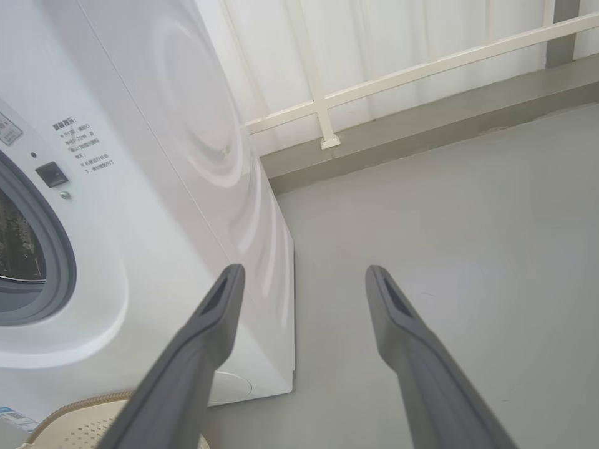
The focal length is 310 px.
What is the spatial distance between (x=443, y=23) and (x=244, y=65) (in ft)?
2.21

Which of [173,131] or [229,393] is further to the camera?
[229,393]

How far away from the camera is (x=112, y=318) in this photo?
39.8cm

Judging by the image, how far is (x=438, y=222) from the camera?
2.524 ft

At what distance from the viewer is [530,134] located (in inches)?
37.65

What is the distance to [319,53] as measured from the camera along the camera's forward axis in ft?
3.60

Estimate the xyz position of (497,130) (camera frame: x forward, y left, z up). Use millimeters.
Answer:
(1036, -653, 310)

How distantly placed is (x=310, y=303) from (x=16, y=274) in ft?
1.78

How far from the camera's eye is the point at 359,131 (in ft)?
4.10

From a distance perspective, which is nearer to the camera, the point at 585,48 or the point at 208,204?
the point at 208,204

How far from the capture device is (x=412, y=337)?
7.7 centimetres

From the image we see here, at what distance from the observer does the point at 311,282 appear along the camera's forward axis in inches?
29.05

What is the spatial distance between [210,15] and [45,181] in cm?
94.9

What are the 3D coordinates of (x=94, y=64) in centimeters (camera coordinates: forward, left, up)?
(25.2, 16.6, 13.0)

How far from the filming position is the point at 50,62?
0.23 metres

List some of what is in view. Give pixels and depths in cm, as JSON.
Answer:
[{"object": "white railing", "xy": [428, 67], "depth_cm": 109.3}]

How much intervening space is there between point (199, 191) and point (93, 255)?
0.470 feet

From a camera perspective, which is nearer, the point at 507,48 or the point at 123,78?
the point at 123,78
